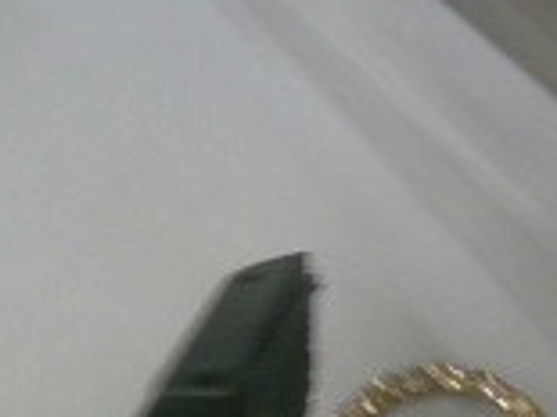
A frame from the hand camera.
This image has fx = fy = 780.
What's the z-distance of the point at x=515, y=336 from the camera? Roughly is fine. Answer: 6 inches.
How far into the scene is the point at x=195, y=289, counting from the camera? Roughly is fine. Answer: 6 inches.
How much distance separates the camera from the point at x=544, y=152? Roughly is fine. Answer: 6 inches.
